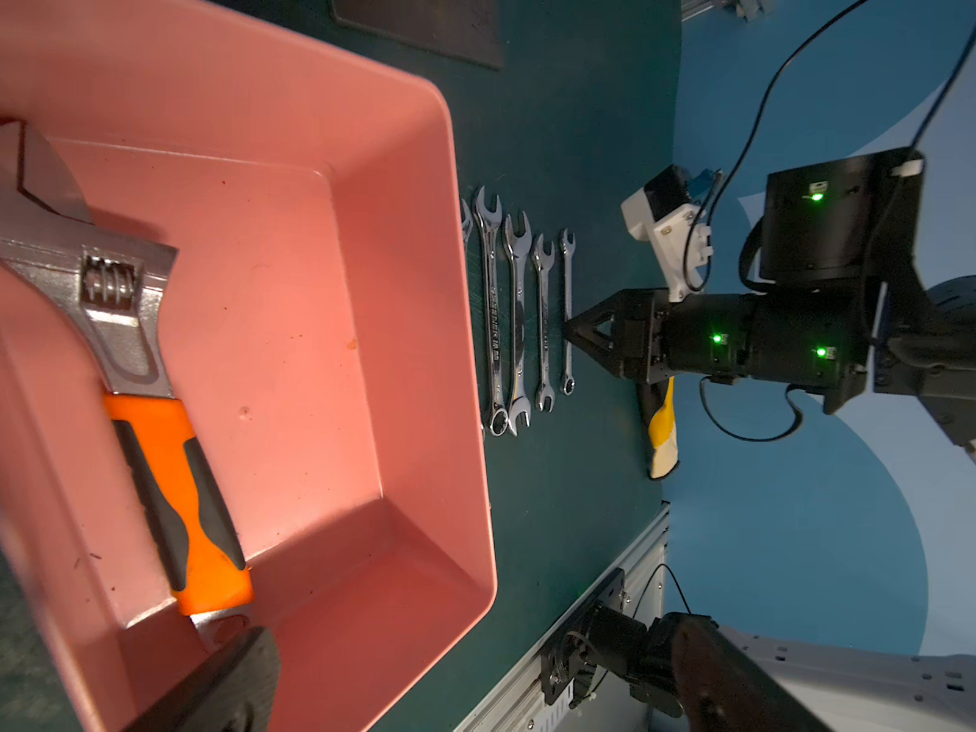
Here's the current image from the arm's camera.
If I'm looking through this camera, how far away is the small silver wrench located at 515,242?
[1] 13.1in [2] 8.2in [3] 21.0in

1

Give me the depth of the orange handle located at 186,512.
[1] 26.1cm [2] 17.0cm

2

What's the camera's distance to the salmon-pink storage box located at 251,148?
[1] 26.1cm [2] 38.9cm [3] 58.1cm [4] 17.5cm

4

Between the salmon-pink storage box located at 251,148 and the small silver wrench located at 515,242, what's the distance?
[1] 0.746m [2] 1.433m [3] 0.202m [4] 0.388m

3

